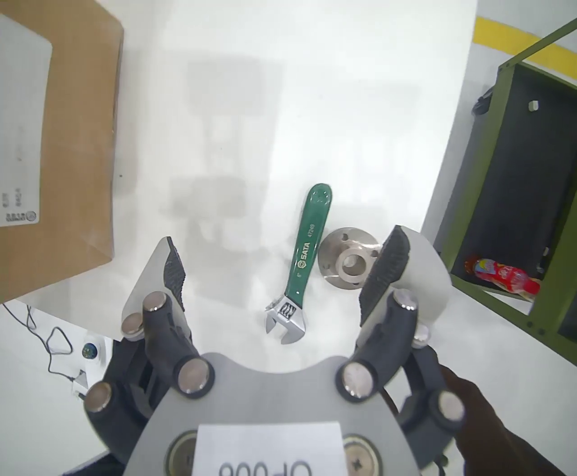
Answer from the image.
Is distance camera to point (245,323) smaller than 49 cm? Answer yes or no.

yes

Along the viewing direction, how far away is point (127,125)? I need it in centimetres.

20

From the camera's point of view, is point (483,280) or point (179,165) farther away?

point (483,280)

